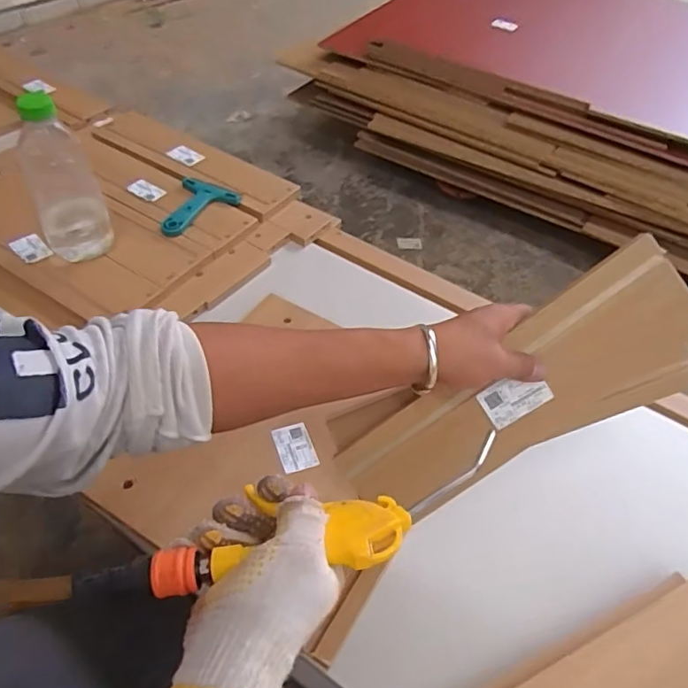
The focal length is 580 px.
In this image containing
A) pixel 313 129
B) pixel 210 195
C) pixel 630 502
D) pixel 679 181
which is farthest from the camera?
pixel 313 129

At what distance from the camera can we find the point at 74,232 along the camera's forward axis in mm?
772

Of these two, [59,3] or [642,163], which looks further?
[59,3]

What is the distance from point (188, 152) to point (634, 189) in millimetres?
890

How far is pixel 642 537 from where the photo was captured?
667 millimetres

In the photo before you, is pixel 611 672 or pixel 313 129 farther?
pixel 313 129

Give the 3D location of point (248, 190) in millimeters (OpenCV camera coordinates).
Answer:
(-156, -249, 946)

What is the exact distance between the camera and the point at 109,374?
40.5 centimetres

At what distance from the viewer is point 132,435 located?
0.426 m

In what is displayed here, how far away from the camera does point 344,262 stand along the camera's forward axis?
35.75 inches

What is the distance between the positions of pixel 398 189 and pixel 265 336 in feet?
4.075

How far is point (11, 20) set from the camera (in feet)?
6.315

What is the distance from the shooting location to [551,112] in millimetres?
1240

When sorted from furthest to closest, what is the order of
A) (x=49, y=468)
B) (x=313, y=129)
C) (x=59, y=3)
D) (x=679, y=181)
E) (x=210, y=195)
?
(x=59, y=3) > (x=313, y=129) > (x=679, y=181) > (x=210, y=195) > (x=49, y=468)

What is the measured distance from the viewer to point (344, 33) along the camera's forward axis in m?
1.495

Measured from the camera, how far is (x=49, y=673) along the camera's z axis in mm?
561

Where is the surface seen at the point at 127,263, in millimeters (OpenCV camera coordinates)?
(-305, -113, 811)

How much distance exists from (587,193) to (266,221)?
0.753 metres

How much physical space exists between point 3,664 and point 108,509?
6.75 inches

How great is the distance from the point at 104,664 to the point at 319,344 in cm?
41.2

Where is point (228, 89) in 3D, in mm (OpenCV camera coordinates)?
(-365, -803, 1843)

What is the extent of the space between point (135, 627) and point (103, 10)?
85.93 inches
